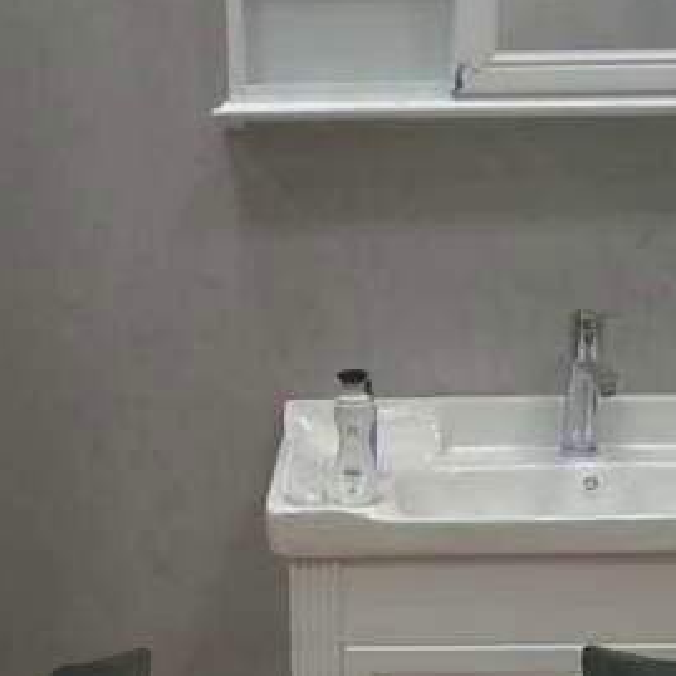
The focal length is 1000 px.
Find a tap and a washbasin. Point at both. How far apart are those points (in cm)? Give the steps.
Tap: pixel (591, 380), depth ≈ 120.5 cm
Washbasin: pixel (478, 481), depth ≈ 118.4 cm
Gap across the image ≈ 18.6 cm
Depth gap = 120.5 - 118.4 = 2.1 cm
Distance = √(gap across the image² + depth gap²) = √(18.6² + 2.1²) = 18.7 cm
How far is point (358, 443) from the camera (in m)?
1.001
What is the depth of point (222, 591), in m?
1.342
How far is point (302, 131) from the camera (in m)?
1.220
